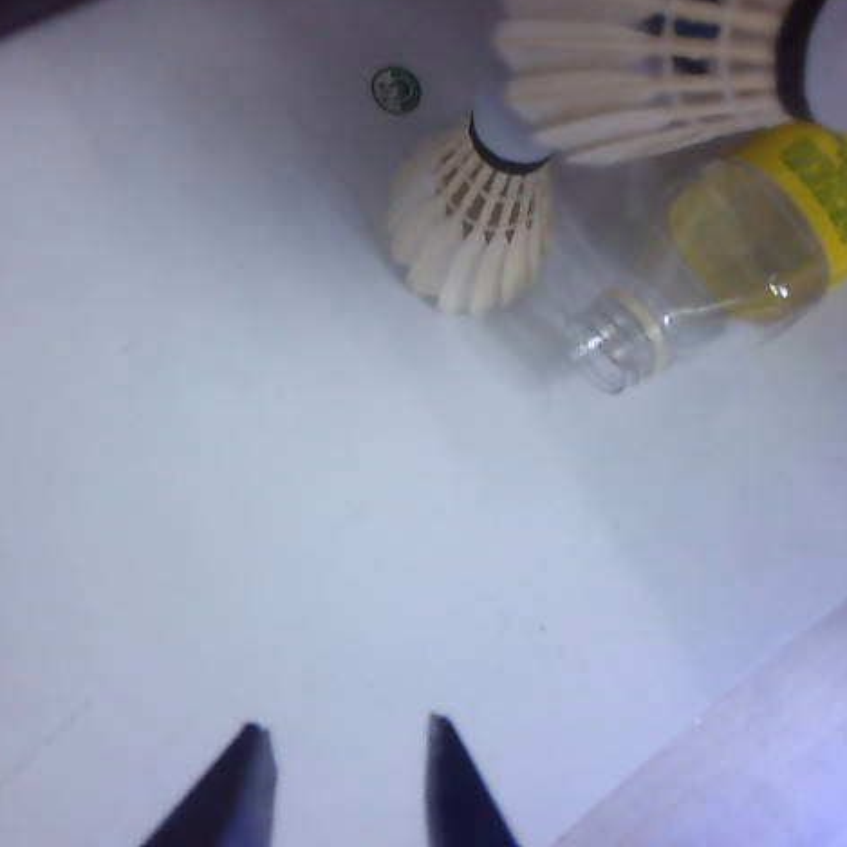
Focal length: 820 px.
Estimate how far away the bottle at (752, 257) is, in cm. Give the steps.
Real span ≈ 5.6 cm
Opposite edges: (690, 179), (798, 314)
Span in the image = sqrt((798 - 690)^2 + (314 - 179)^2) = 173 px
Depth = focal length * real span / span in the image = 820 * 5.6 / 173 = 26.5 cm
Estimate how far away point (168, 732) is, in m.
0.243
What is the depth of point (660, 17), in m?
0.148
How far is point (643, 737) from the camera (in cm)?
26.6
